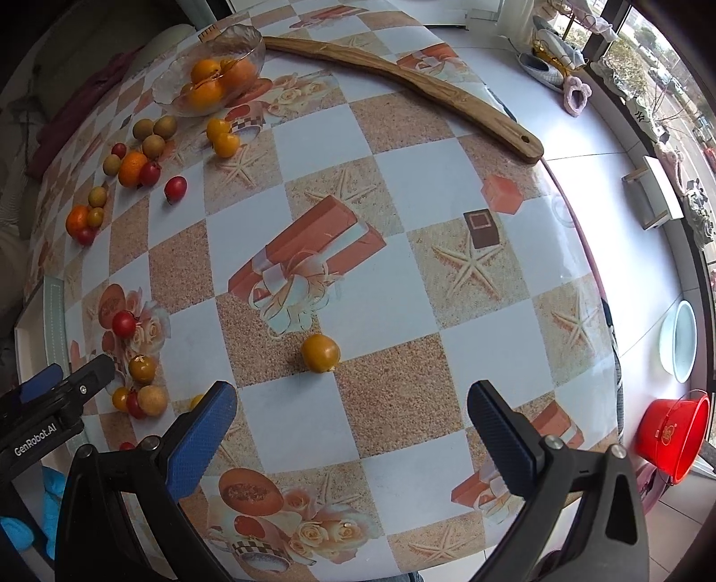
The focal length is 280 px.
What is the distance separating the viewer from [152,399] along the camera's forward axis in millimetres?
152

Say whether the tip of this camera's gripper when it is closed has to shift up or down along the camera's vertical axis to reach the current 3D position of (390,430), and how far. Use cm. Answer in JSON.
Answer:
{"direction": "down", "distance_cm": 3.8}

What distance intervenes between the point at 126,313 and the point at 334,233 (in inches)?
7.02

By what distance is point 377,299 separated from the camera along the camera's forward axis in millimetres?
161

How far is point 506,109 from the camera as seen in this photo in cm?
16.5

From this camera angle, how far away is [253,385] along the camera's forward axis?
163 millimetres

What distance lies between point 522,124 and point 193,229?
0.938 feet

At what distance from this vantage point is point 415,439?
0.148m

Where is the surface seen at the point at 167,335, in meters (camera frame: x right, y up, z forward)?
(-0.139, -0.023, 0.174)

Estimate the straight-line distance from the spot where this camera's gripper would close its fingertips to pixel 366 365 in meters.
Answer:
0.029

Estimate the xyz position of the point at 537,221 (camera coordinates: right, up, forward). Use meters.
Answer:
(0.128, 0.058, 0.152)

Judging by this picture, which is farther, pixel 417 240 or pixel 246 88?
pixel 246 88

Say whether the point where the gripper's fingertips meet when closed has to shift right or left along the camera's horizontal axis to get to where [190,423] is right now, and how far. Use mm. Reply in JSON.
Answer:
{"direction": "left", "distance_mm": 55}

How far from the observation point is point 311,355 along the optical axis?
146 millimetres

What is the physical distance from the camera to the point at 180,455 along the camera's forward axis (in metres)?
0.061

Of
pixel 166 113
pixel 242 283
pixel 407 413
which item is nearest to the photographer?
pixel 407 413

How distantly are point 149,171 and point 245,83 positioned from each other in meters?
0.119

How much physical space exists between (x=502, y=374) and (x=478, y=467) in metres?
0.062

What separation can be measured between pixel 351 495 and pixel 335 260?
15.1cm

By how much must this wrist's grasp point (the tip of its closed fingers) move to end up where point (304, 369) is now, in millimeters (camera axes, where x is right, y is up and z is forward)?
(-29, -2, 32)

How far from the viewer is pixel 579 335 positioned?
0.138m

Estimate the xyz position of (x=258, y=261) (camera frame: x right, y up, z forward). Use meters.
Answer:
(-0.061, 0.029, 0.172)

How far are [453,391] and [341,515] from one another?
0.110m

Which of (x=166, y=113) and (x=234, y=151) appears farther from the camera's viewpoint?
(x=166, y=113)

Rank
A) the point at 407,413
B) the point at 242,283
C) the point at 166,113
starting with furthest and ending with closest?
1. the point at 166,113
2. the point at 242,283
3. the point at 407,413

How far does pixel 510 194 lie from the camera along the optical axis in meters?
0.157

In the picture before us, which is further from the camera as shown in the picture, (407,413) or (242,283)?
(242,283)
